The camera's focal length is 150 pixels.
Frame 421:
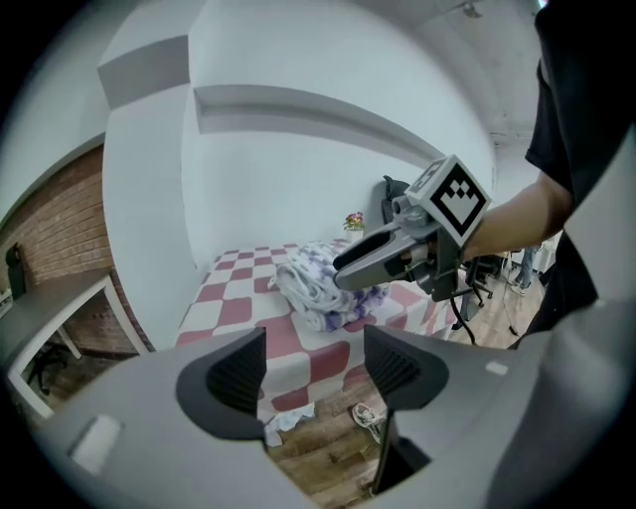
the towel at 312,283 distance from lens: 0.238 metres
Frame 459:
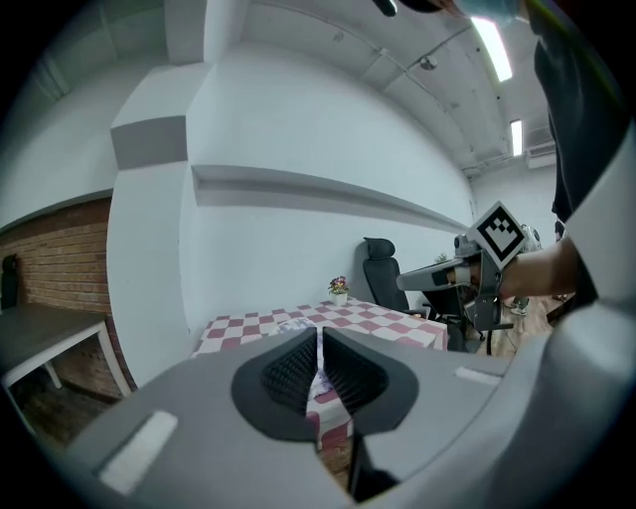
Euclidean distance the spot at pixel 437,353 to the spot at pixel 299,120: 1.122 metres
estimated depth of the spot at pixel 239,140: 0.597 metres
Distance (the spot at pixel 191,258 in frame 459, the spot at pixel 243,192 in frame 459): 0.443 metres
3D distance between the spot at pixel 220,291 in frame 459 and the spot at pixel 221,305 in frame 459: 0.073 metres
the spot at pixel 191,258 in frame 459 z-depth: 0.570 metres
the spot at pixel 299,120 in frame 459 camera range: 0.742 metres
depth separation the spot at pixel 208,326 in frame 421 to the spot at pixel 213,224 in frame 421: 0.400 metres
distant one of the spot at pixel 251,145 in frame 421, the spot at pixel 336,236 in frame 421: the spot at pixel 336,236 in frame 421
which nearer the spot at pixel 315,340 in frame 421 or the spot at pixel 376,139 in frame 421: the spot at pixel 315,340 in frame 421
